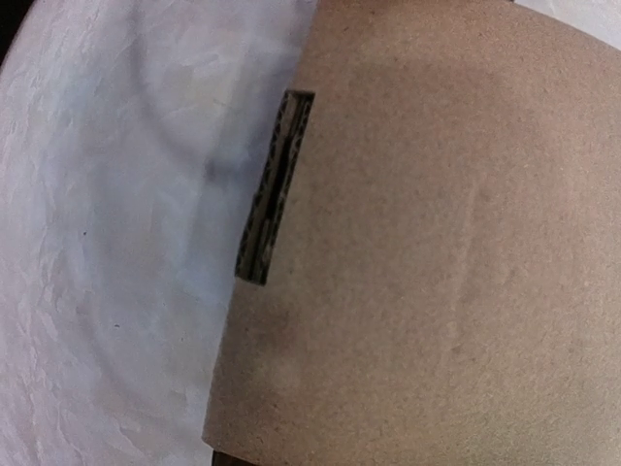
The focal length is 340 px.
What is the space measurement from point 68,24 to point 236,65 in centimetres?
12.3

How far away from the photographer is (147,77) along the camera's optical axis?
117mm

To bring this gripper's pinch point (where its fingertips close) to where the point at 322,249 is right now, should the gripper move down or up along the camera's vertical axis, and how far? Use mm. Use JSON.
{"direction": "up", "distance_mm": 48}

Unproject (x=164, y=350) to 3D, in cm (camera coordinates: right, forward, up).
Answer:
(-5.1, 10.6, -4.0)

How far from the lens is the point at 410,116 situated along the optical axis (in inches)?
2.40

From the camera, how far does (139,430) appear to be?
105 millimetres

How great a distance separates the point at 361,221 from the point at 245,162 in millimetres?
60

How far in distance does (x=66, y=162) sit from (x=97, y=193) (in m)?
0.028

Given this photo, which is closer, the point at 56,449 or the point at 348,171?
the point at 348,171

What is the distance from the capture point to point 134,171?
0.372 ft

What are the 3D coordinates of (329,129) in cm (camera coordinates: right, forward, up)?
(0.3, 6.3, 2.0)

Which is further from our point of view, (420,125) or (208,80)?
(208,80)

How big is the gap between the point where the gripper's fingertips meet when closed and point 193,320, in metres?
0.047

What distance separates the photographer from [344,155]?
6.2 cm

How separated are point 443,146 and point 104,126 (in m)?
0.127

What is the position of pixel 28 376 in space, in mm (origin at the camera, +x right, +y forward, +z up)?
(-138, 116, -69)

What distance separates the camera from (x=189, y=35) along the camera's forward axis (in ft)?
0.380

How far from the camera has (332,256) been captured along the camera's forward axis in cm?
6.0

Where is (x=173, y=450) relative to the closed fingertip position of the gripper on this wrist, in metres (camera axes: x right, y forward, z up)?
(-0.053, 0.009, -0.030)

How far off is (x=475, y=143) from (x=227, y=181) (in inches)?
2.99

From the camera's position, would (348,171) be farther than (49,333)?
No

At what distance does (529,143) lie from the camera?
6.0cm

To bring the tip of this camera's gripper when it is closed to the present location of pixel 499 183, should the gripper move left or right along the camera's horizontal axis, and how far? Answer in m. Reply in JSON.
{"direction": "right", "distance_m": 0.034}

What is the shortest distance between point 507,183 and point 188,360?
0.346ft

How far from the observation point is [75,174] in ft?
0.389
